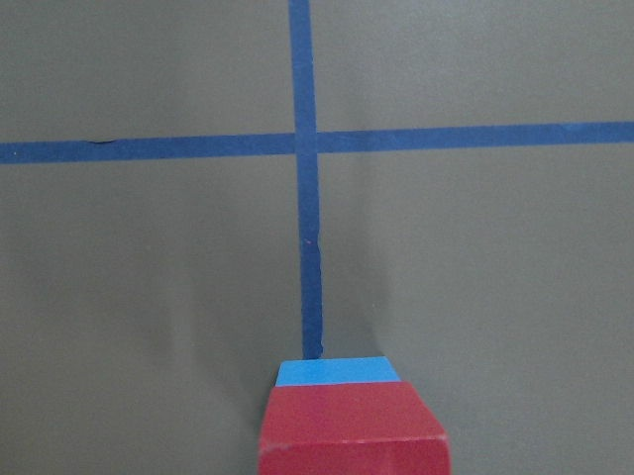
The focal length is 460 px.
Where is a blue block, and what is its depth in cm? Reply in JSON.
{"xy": [336, 371], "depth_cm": 19.7}
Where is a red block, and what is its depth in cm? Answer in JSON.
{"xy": [353, 430], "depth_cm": 13.0}
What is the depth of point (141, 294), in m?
0.22
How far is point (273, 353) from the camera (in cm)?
21.8
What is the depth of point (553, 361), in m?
0.22
